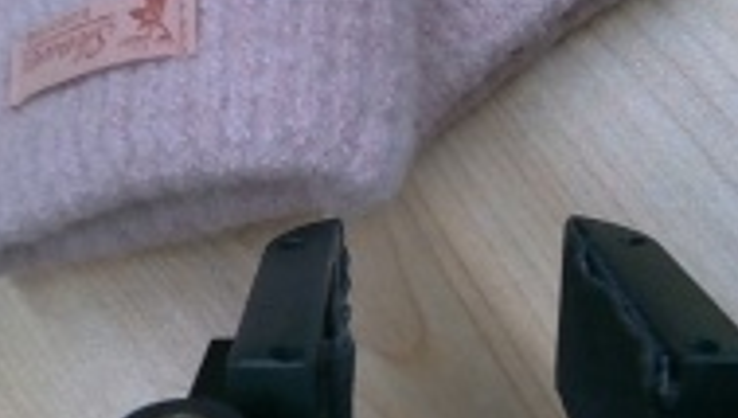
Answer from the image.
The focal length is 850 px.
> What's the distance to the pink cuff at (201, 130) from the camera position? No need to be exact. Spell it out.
Eleven centimetres.
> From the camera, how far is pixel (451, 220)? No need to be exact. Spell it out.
Fourteen centimetres.
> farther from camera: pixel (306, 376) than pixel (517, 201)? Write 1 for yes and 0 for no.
0
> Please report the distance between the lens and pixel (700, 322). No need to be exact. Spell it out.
Seven centimetres.
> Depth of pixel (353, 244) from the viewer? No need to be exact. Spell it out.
Fourteen centimetres.
